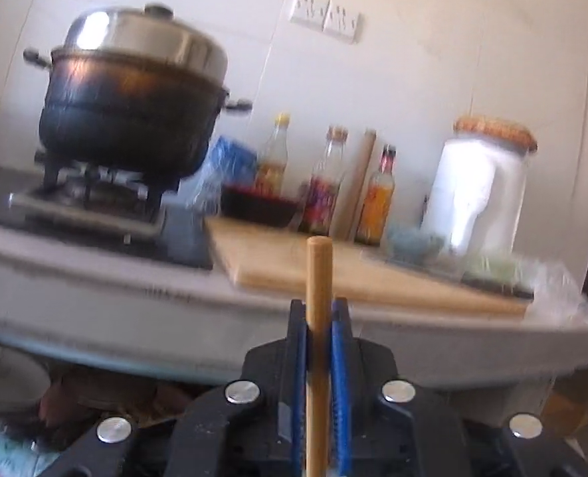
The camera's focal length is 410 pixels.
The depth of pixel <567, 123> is 1183mm.
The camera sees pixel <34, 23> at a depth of 694mm.
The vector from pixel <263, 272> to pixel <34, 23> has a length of 815mm.
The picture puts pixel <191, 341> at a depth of 355mm.
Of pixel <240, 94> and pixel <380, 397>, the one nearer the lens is pixel <380, 397>.
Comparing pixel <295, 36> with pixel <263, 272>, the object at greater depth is pixel <295, 36>.
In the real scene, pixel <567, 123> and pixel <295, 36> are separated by 1029mm, point to point.
